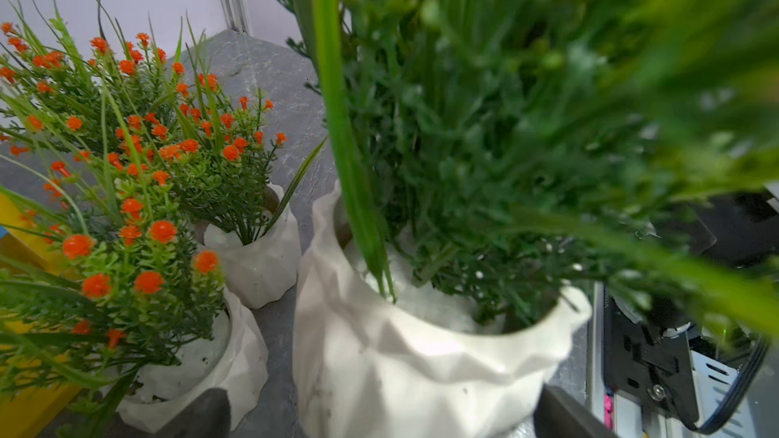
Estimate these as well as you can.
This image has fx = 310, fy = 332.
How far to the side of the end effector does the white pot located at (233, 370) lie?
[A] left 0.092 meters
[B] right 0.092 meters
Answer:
[A]
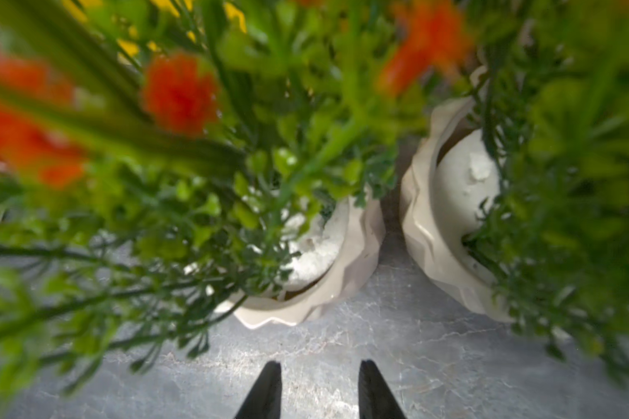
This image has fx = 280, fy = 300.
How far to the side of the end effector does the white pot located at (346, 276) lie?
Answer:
Right 0.010 meters.
